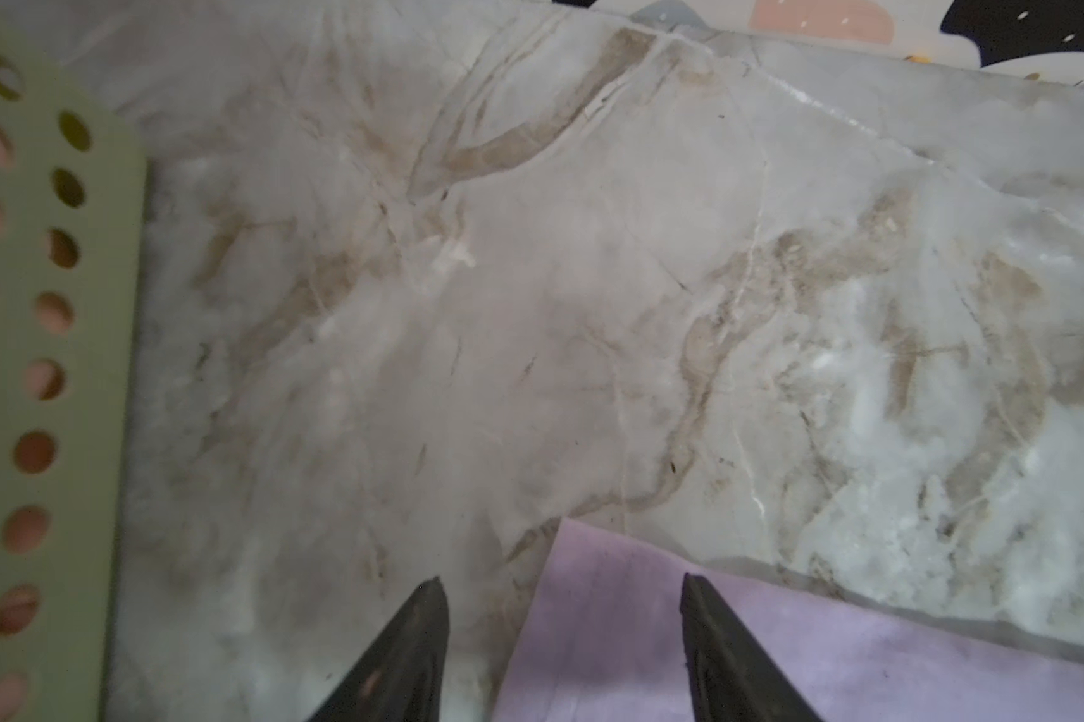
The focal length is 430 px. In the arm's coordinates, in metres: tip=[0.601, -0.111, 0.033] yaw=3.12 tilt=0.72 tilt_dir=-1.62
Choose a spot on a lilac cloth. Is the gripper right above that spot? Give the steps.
Lilac cloth: at (597, 661)
Where the gripper would land: (561, 591)
Gap right in the picture ≈ 0.009 m
Gap up in the picture ≈ -0.015 m
Picture right, in the arm's axes = (cos(yaw), sin(yaw)) = (cos(3.12), sin(3.12)) = (-1.000, 0.022)
Picture up, in the arm's axes = (-sin(yaw), cos(yaw)) = (-0.022, -1.000)
Move = gap right * picture right + gap up * picture up = 0.009 * (-1.000, 0.022) + (-0.015) * (-0.022, -1.000) = (-0.009, 0.015) m
New position = tip + move = (0.601, -0.111) + (-0.009, 0.015) = (0.592, -0.096) m
Distance to move = sqrt((-0.009)^2 + 0.015^2) = 0.017 m
Lined up (within 0.02 m)? 0.017 < 0.02, so yes
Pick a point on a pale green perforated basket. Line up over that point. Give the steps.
Pale green perforated basket: at (74, 490)
Where the gripper would land: (561, 591)
Gap right in the picture ≈ -0.112 m
Gap up in the picture ≈ 0.025 m
Picture right, in the arm's axes = (cos(yaw), sin(yaw)) = (cos(3.12), sin(3.12)) = (-1.000, 0.022)
Picture up, in the arm's axes = (-sin(yaw), cos(yaw)) = (-0.022, -1.000)
Move = gap right * picture right + gap up * picture up = -0.112 * (-1.000, 0.022) + 0.025 * (-0.022, -1.000) = (0.111, -0.027) m
New position = tip + move = (0.601, -0.111) + (0.111, -0.027) = (0.712, -0.138) m
Distance to move = sqrt(0.111^2 + (-0.027)^2) = 0.114 m
Lined up to begin with (within 0.02 m)? 0.114 >= 0.02, so no
